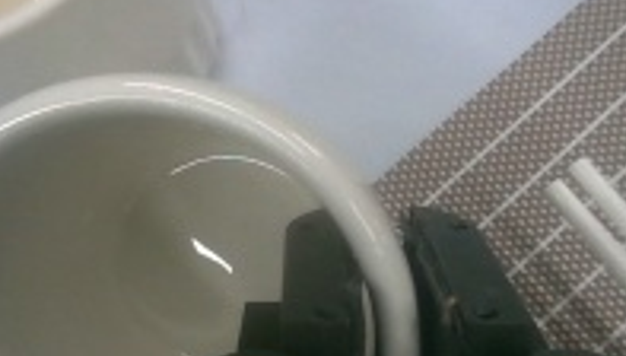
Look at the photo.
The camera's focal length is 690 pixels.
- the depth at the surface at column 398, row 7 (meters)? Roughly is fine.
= 0.18
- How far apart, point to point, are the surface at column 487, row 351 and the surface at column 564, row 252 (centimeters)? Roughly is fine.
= 9
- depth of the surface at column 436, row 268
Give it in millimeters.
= 89
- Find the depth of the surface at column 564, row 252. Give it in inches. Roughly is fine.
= 6
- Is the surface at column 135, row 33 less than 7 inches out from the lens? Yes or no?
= yes
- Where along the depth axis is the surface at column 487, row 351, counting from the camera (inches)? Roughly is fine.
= 3
